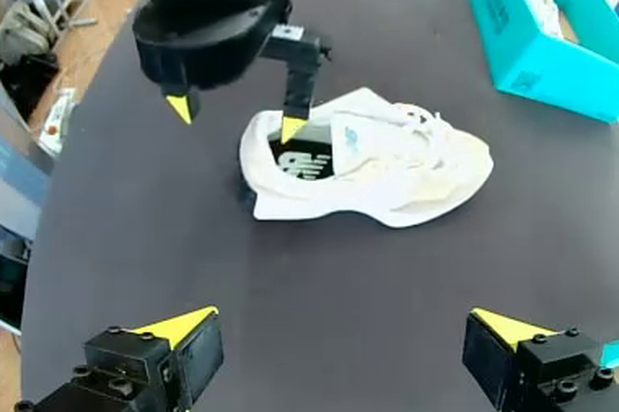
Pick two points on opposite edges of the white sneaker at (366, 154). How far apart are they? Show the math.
True span: about 12.2 cm
Endpoints: (363, 212), (370, 90)
Apparent span = sqrt((370 - 363)^2 + (212 - 90)^2) = 122 px
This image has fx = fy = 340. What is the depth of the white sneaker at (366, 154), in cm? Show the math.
Depth = focal length * true span / apparent span = 340 * 12.2 / 122 = 34.0 cm
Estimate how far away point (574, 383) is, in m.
0.056
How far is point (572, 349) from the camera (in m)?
0.065
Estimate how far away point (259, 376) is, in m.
0.310
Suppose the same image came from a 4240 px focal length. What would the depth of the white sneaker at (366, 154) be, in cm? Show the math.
Depth = focal length * true span / apparent span = 4240 * 12.2 / 122 = 424.0 cm
